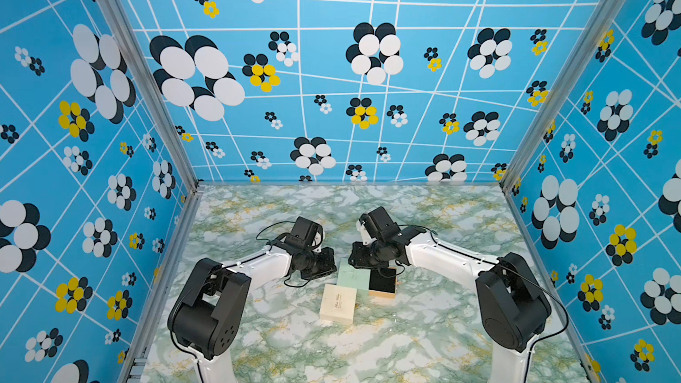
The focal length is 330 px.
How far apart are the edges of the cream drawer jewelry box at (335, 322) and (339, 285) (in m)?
0.101
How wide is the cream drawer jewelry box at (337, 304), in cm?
9.3
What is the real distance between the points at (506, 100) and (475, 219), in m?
0.388
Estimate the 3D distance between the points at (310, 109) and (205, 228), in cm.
52.4
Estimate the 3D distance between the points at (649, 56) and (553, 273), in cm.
60.6
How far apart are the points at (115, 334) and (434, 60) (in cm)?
112.6
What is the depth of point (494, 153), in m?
1.159
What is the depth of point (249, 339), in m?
0.872
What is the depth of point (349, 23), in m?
0.850
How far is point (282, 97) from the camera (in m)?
1.008
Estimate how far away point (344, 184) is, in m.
1.251
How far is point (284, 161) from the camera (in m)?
1.201
